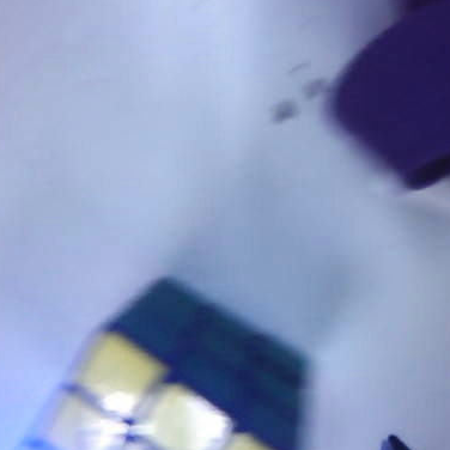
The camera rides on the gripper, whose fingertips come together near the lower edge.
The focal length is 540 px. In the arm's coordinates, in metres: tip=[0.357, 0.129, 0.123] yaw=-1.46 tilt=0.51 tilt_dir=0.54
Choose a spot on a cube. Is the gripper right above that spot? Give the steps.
Cube: at (157, 429)
Spot straight below the gripper: (260, 320)
Error right in the image ≈ -0.016 m
Error up in the image ≈ -0.015 m
Image right, in the arm's axes = (cos(yaw), sin(yaw)) = (cos(-1.46), sin(-1.46)) = (0.111, -0.994)
Image up, in the arm's axes = (-sin(yaw), cos(yaw)) = (0.994, 0.111)
Move = error right × image right + error up × image up = -0.016 × (0.111, -0.994) + (-0.015) × (0.994, 0.111) = (-0.017, 0.014) m
New position = tip + move = (0.357, 0.129) + (-0.017, 0.014) = (0.340, 0.143) m
Distance to move = √((-0.017)² + 0.014²) = 0.022 m
Lined up (within 0.02 m)? 0.022 ≥ 0.02, so no
